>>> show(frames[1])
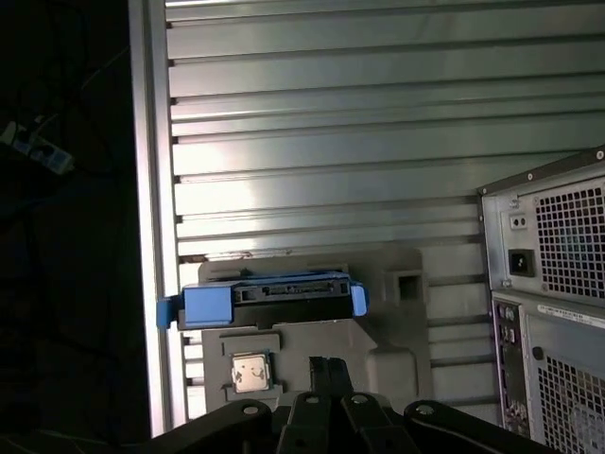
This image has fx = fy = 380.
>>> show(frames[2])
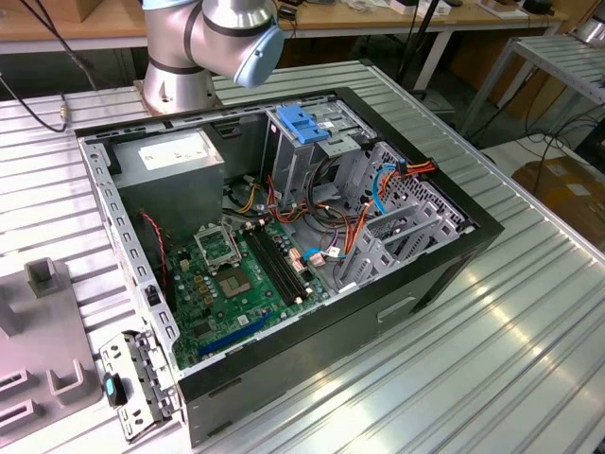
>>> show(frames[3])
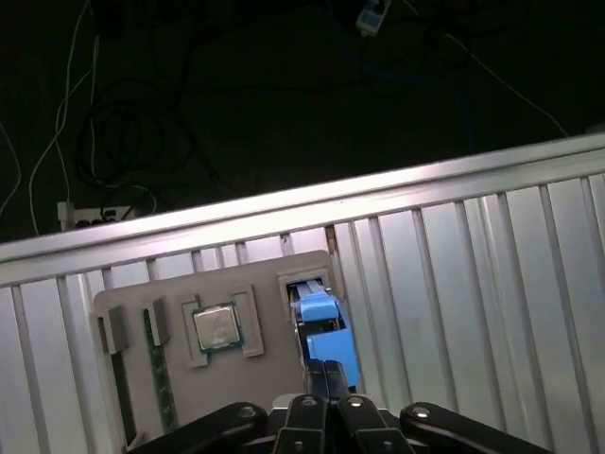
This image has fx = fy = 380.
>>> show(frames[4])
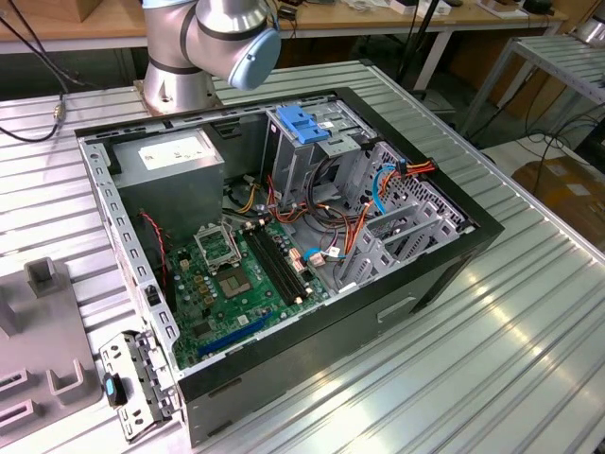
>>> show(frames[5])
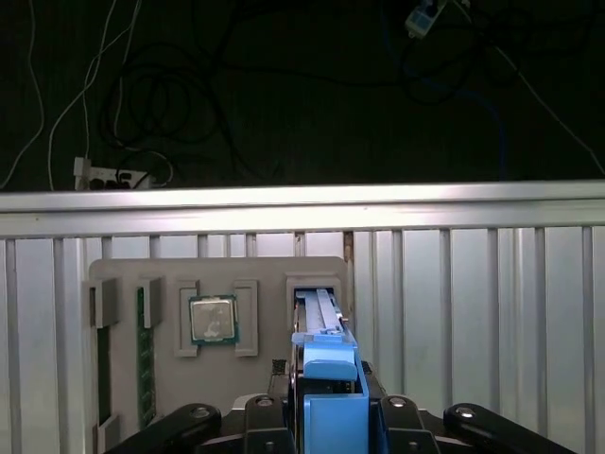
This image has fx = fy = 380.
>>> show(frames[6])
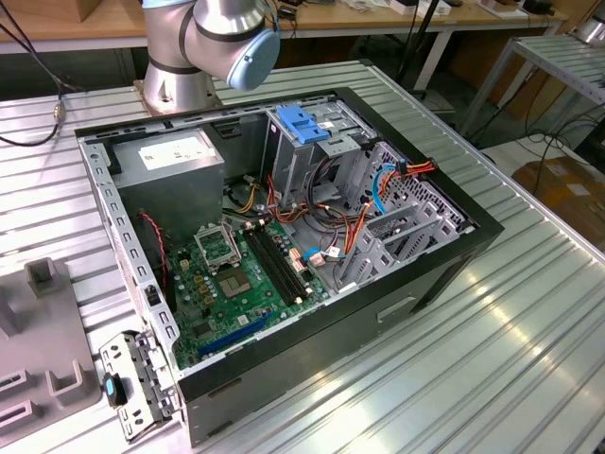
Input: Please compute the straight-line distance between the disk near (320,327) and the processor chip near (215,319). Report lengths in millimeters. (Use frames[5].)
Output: 135
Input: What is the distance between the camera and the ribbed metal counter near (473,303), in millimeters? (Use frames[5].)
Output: 310
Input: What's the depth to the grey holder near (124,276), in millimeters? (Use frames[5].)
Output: 298
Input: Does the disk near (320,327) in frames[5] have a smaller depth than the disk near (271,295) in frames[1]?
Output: Yep
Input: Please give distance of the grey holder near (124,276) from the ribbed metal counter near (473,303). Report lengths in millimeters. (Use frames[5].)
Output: 286
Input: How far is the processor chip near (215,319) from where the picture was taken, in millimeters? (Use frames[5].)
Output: 287
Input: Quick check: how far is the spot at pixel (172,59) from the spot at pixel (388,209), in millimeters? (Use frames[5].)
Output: 1083
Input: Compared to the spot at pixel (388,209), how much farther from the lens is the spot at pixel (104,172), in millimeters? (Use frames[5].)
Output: 805
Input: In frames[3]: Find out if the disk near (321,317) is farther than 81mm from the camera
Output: Yep
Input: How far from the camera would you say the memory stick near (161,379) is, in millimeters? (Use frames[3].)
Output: 303
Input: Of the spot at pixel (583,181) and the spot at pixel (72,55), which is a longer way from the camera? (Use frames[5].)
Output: spot at pixel (72,55)
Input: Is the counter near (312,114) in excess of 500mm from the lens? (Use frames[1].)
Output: Nope
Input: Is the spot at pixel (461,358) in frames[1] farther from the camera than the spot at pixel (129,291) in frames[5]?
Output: Yep
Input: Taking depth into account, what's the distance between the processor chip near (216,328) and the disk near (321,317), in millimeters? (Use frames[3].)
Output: 151
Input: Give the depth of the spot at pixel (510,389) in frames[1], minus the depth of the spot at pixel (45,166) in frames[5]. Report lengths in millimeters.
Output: -807
